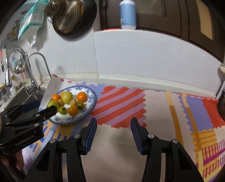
Where along the depth axis is the point at column 134, row 35, counting from the camera?

0.243 m

Which sits closer to the camera, the point at column 123, row 72 or the plate located at column 92, row 103, in this frame?

The plate located at column 92, row 103

camera to the point at column 145, row 147 distance pls

0.065 m

is the point at column 185, row 72 behind the point at column 40, row 115 depth-wise

Yep

I want to know how far the point at column 49, row 62 is from the camera.

0.394 m

What distance is there between the point at column 145, row 147 and the plate located at column 92, row 103?

0.257 m

Estimate the distance that separates the point at column 102, row 80 and the point at column 123, row 72.

0.099 m

